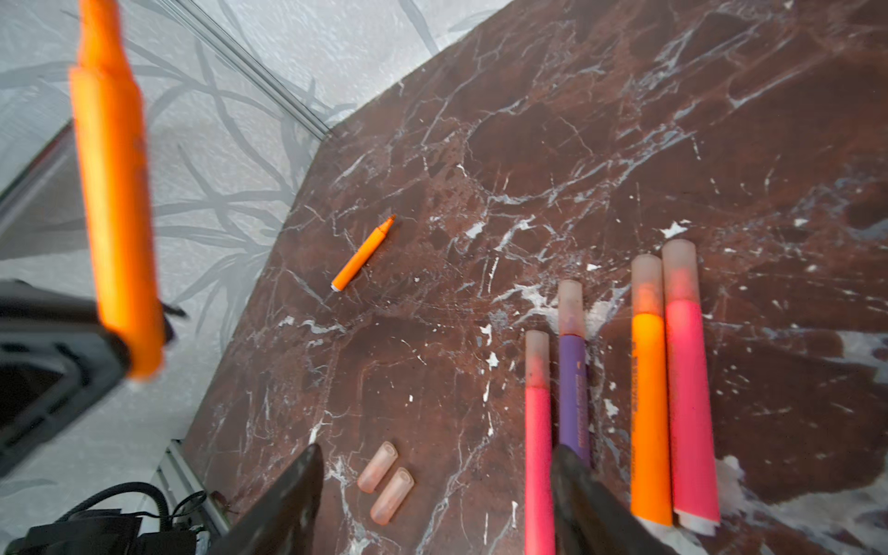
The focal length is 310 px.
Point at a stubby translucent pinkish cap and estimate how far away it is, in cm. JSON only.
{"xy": [645, 264], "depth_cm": 18.6}
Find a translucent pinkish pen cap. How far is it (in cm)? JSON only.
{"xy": [571, 322], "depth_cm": 19.9}
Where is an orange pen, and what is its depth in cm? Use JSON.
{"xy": [380, 232], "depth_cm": 40.0}
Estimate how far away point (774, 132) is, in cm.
18.3
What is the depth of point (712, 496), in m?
0.133
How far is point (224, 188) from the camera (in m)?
0.679
